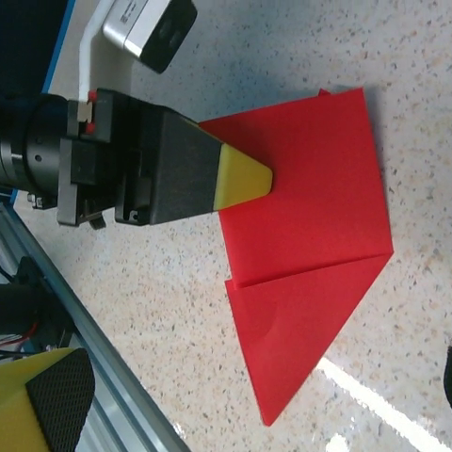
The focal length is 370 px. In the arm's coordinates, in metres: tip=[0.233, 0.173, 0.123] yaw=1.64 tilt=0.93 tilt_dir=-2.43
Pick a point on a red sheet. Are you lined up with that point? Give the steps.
Red sheet: pixel (310, 235)
Going straight down, the gripper lands at: (418, 342)
Error right in the picture ~ -0.051 m
Error up in the picture ~ 0.059 m
Picture right, in the arm's axes = (cos(yaw), sin(yaw)) = (cos(1.64), sin(1.64)) = (-0.069, 0.998)
Picture up, in the arm's axes = (-sin(yaw), cos(yaw)) = (-0.998, -0.069)
Move = error right * picture right + error up * picture up = -0.051 * (-0.069, 0.998) + 0.059 * (-0.998, -0.069) = (-0.055, -0.055) m
Target = tip + move = (0.233, 0.173) + (-0.055, -0.055) = (0.178, 0.118) m
Length of the move = sqrt((-0.055)**2 + (-0.055)**2) = 0.078 m
Lined up (within 0.02 m)? 0.078 >= 0.02, so no
